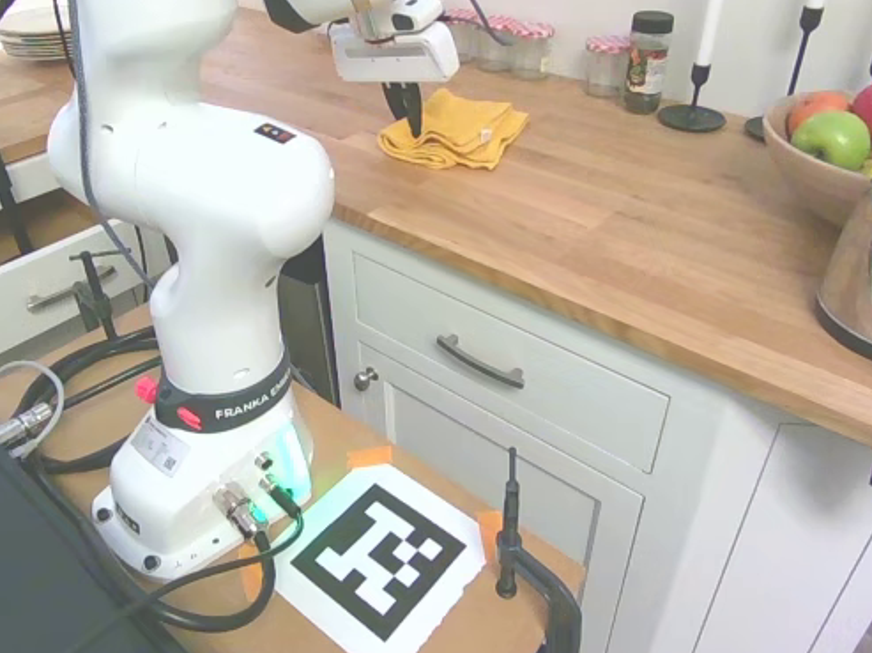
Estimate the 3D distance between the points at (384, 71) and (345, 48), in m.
0.071
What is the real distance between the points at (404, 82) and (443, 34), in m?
0.098
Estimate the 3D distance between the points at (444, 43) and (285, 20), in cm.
22.0
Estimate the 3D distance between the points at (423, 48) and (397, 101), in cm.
11.4
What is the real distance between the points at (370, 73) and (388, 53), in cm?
4.9
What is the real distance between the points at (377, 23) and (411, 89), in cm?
11.9
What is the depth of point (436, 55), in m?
0.929
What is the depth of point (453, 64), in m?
0.955
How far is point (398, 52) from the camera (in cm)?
96.7
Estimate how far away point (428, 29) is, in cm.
92.6
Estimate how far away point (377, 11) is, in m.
0.920
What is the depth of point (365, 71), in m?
1.019
